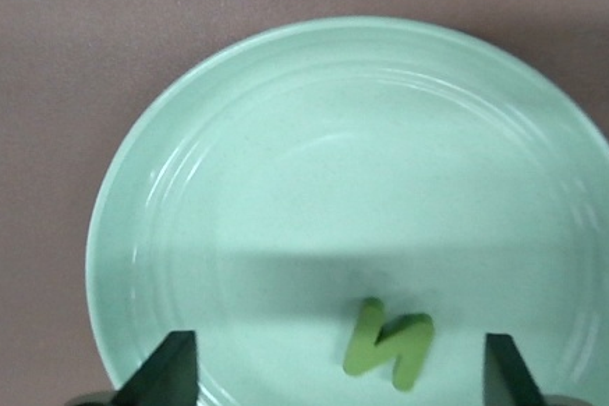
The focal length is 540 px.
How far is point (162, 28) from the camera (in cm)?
19.9
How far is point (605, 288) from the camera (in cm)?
19.4
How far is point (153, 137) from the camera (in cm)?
18.5
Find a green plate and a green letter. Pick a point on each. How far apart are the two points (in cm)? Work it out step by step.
Green plate: at (336, 163), depth ~ 20.2 cm
Green letter: at (404, 339), depth ~ 20.7 cm
Difference in the image plane ~ 7.2 cm
Depth difference = 20.7 - 20.2 = 0.5 cm
Distance = sqrt(difference in the image plane**2 + depth difference**2) = sqrt(7.2**2 + 0.5**2) = 7.2 cm
